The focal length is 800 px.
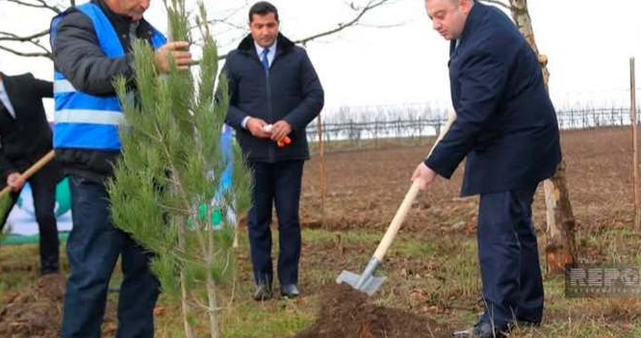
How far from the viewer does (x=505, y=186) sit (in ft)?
13.1

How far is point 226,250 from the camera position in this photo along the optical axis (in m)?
3.20

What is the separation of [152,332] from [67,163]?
0.94 metres

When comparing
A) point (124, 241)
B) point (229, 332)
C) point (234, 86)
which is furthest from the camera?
point (234, 86)

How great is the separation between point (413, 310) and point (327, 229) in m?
4.92

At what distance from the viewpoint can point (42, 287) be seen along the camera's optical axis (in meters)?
5.49

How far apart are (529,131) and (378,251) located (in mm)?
970

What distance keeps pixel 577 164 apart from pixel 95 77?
16548 mm

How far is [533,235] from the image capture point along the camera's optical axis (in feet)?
14.1

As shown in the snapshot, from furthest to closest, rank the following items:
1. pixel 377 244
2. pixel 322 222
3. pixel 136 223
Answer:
pixel 322 222 > pixel 377 244 > pixel 136 223

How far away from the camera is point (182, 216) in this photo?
3176 mm

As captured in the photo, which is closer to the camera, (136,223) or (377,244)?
(136,223)

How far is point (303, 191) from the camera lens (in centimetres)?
1826

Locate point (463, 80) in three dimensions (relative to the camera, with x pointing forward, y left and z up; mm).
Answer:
(4052, -719, 445)

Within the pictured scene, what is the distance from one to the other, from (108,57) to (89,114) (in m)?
0.29

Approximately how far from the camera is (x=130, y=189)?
3047 mm

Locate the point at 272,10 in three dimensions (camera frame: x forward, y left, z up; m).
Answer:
(5.42, 0.32, 1.07)

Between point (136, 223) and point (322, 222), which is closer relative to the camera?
point (136, 223)

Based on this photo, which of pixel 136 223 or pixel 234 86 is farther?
pixel 234 86

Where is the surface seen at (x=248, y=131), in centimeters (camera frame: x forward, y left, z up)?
(540, 48, 25)

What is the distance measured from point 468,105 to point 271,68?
1925 mm

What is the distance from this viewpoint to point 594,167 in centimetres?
1738

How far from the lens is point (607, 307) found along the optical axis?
4.50 meters
